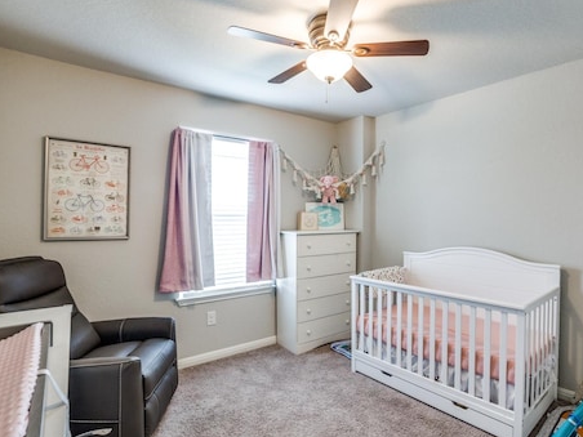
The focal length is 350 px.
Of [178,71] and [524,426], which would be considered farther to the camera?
[178,71]

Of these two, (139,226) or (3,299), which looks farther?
(139,226)

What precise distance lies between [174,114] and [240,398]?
2.29 metres

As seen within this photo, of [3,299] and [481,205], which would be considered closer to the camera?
[3,299]

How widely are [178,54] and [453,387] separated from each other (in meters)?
2.83

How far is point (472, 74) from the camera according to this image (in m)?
2.44

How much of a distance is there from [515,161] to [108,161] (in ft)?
10.2

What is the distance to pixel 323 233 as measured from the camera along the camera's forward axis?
341cm

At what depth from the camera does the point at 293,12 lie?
71.8 inches

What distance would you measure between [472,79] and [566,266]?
1559 millimetres

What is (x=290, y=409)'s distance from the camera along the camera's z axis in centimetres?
235

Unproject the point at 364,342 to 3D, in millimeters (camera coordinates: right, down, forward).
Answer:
(606, 998, 2771)

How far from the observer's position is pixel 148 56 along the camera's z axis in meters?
2.46

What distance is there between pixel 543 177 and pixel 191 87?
113 inches

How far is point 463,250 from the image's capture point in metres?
2.78

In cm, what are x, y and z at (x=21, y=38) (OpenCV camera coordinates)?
(-161, -110, 233)

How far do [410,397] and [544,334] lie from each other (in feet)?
3.28

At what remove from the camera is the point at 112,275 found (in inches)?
113

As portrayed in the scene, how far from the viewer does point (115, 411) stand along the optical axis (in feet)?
6.19

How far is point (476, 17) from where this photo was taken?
1.73 m

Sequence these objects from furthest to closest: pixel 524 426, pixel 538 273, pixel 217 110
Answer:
1. pixel 217 110
2. pixel 538 273
3. pixel 524 426

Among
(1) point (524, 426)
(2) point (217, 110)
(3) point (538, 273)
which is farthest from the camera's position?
(2) point (217, 110)

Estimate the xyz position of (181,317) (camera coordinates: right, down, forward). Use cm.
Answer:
(-90, 84, 312)
